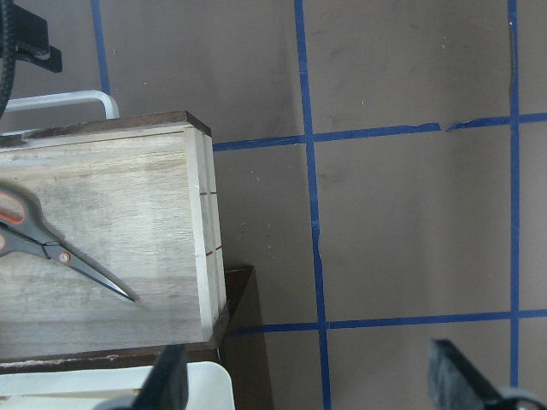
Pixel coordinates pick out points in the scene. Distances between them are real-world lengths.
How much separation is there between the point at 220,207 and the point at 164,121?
0.629 ft

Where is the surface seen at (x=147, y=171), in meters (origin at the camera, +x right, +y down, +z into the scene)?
(-0.121, -0.034, 0.379)

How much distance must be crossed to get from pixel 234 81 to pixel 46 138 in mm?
224

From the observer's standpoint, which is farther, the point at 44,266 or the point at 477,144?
the point at 477,144

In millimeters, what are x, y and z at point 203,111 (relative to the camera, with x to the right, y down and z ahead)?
(-86, -116, 481)

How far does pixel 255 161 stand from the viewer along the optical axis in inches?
19.09

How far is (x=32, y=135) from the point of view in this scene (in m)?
0.33

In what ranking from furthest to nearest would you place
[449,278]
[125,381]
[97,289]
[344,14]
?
[449,278], [344,14], [97,289], [125,381]

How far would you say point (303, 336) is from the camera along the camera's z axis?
20.19 inches

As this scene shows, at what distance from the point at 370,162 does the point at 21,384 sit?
15.85 inches

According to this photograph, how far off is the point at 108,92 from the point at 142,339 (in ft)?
0.97

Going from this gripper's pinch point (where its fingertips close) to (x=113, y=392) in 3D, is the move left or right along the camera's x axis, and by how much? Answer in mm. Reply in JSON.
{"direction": "left", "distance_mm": 137}

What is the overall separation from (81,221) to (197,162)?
0.14m

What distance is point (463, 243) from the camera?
48.1 cm

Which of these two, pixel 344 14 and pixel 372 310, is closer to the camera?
pixel 344 14

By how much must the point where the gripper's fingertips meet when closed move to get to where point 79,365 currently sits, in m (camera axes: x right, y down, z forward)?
(-0.164, 0.066, 0.148)

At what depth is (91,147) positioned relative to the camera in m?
0.36

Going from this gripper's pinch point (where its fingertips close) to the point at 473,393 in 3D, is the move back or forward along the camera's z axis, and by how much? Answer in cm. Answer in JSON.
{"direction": "back", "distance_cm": 4.9}

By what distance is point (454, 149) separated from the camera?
0.47m

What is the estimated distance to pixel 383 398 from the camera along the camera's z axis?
51.7 cm

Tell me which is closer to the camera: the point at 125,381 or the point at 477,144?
the point at 125,381

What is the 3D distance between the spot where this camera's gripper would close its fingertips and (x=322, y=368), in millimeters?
392

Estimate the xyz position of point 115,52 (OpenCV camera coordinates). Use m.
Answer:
(-0.192, -0.187, 0.478)

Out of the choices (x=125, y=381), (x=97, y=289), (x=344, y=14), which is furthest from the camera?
(x=344, y=14)

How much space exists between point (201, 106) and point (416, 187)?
0.28 metres

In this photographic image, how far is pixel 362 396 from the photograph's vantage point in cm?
51.9

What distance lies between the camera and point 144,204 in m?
0.38
